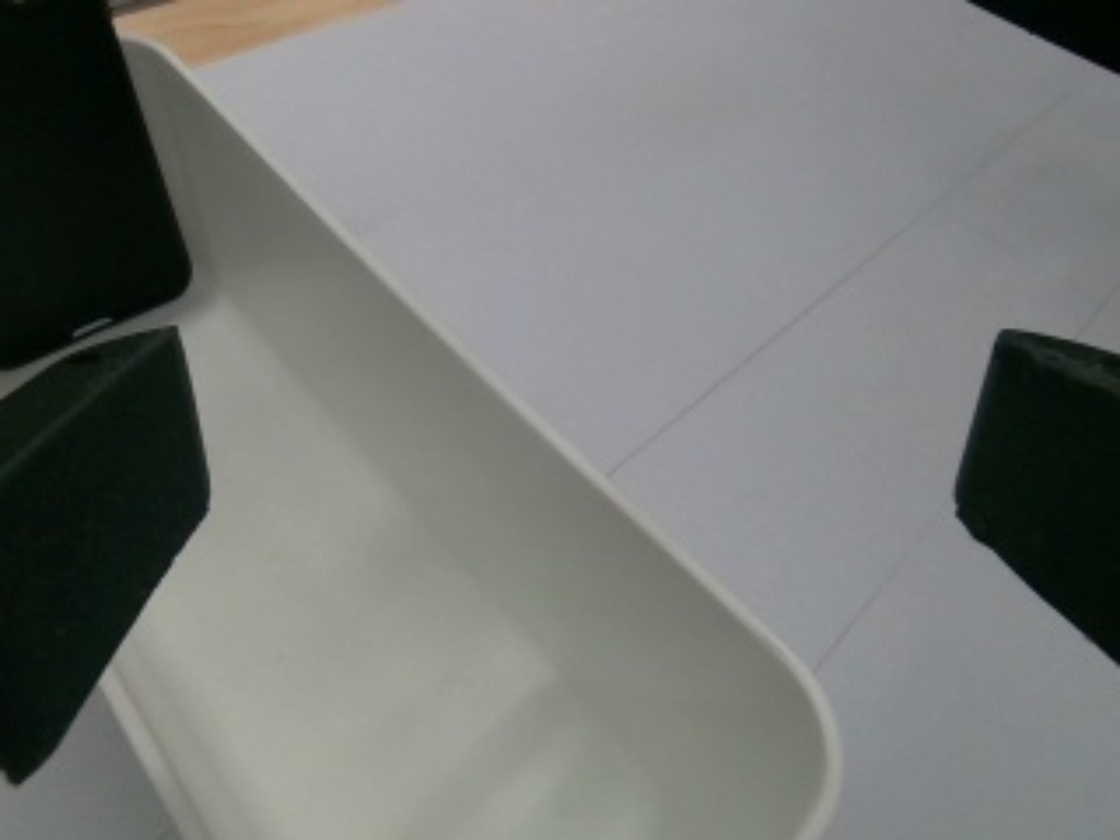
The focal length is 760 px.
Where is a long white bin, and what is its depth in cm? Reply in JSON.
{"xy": [435, 659], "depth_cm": 22.4}
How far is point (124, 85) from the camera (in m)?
0.229
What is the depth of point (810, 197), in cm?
38.7
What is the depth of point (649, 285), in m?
0.332
